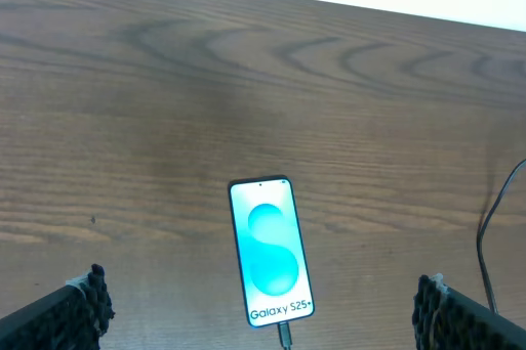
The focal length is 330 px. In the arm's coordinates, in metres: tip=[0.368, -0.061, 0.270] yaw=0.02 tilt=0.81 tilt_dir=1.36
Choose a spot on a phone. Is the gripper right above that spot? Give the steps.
Phone: pixel (275, 277)
Where the gripper would land: (200, 294)
Offset right in the picture ≈ 0.077 m
Offset up in the picture ≈ 0.018 m
Picture right, in the arm's axes = (cos(yaw), sin(yaw)) = (cos(0.02), sin(0.02)) = (1.000, 0.020)
Picture up, in the arm's axes = (-sin(yaw), cos(yaw)) = (-0.020, 1.000)
Move = offset right × picture right + offset up × picture up = 0.077 × (1.000, 0.020) + 0.018 × (-0.020, 1.000) = (0.077, 0.020) m
New position = tip + move = (0.368, -0.061) + (0.077, 0.020) = (0.445, -0.041) m
Length of the move = √(0.077² + 0.020²) = 0.080 m
Lined up (within 0.02 m)? 0.080 ≥ 0.02, so no
